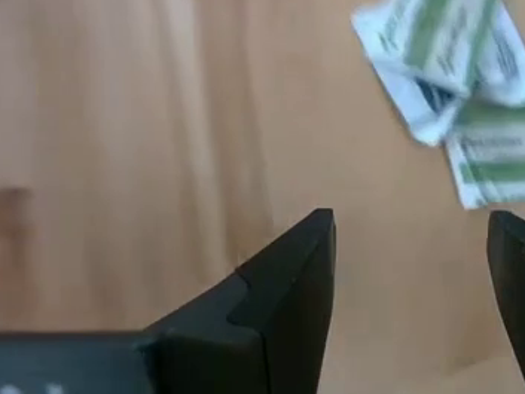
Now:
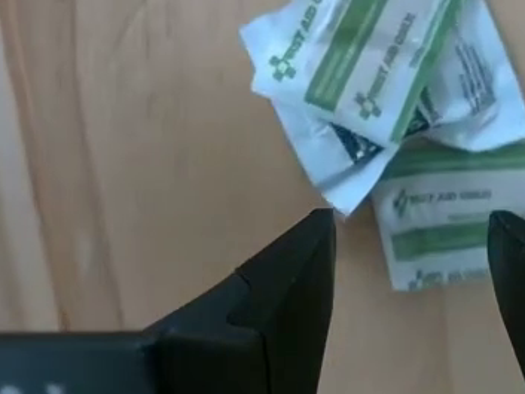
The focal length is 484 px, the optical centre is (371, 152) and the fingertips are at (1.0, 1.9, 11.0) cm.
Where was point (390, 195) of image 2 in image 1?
[456, 137]
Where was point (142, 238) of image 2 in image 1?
[288, 163]
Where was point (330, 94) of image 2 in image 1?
[420, 57]
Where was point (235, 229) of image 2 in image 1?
[354, 156]
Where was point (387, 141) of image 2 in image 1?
[461, 87]
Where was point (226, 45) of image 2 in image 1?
[344, 30]
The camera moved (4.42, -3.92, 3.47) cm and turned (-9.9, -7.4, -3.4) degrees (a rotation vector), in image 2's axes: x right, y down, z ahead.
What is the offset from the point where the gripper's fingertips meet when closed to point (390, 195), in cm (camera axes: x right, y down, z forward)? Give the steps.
Match in image 1: (456, 137)
Lens distortion: small
Corrected for the turn = (456, 137) rotated by (9.9, 7.4, 3.4) degrees = (528, 57)
Parallax in x = 528 − 390 = 138 px
Pixels from centre = 528 − 371 = 157 px
Depth = (focal length × move right − pixels from centre × move ahead) / parallax = (484 × 4.42 − 157 × 3.47) / 138 = (2139.28 − 544.79) / 138 = 1594.49 / 138 = 11.6 cm
Right of the camera = (x − centre x) × depth / focal length = (390 − 371) × 11.6 / 484 = 0.5 cm
Down from the camera = (y − centre y) × depth / focal length = (195 − 152) × 11.6 / 484 = 1.0 cm
From the fingertips = (right, down, depth) − fingertips = (0.5, 1.0, 11.6) − (1.0, 1.9, 11.0) = (-0.5, -0.9, 0.6) cm
If I closed now, would that point be between the fingertips? maybe
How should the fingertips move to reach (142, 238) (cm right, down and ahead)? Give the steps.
Match in image 1: (288, 163)
Lens distortion: small
Corrected for the turn = (288, 163) rotated by (9.9, 7.4, 3.4) degrees = (353, 76)
Parallax in x = 353 − 142 = 211 px
Pixels from centre = 353 − 371 = -18 px
Depth = (focal length × move right − pixels from centre × move ahead) / parallax = (484 × 4.42 − (-18) × 3.47) / 211 = (2139.28 − (-62.46)) / 211 = 2201.74 / 211 = 10.4 cm
Right of the camera = (x − centre x) × depth / focal length = (142 − 371) × 10.4 / 484 = -4.9 cm
Down from the camera = (y − centre y) × depth / focal length = (238 − 152) × 10.4 / 484 = 1.8 cm
From the fingertips = (right, down, depth) − fingertips = (-4.9, 1.8, 10.4) − (1.0, 1.9, 11.0) = (-5.9, -0.1, -0.6) cm
If I closed now, would that point be between the fingertips? no
